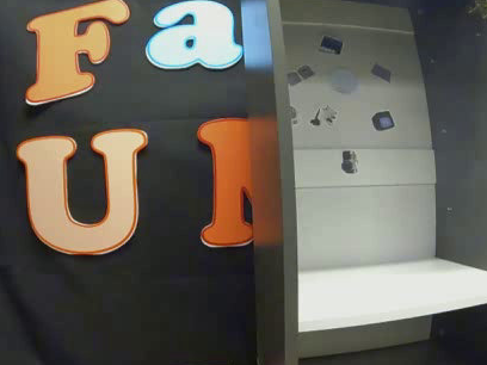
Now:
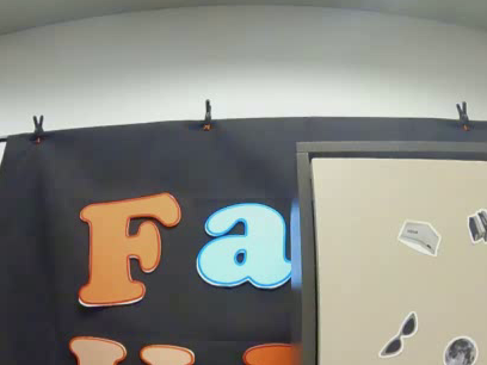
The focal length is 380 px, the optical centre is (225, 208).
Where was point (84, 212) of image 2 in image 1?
[31, 24]
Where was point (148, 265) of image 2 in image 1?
[97, 57]
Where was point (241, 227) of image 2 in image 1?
[190, 18]
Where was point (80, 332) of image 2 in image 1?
[27, 135]
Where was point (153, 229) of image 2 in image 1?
[101, 27]
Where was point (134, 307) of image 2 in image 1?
[83, 97]
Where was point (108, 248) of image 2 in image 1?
[56, 49]
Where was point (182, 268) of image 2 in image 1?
[131, 57]
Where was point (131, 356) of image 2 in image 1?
[82, 148]
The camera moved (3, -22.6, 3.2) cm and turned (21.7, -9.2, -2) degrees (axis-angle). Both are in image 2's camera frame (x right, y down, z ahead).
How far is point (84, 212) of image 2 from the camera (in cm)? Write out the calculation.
Match in image 1: (31, 24)
Lens distortion: too large to triangulate
Depth by eye ~ 97.5 cm
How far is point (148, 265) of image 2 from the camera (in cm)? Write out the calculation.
Match in image 1: (97, 57)
Lens distortion: too large to triangulate
Depth by eye ~ 88.8 cm
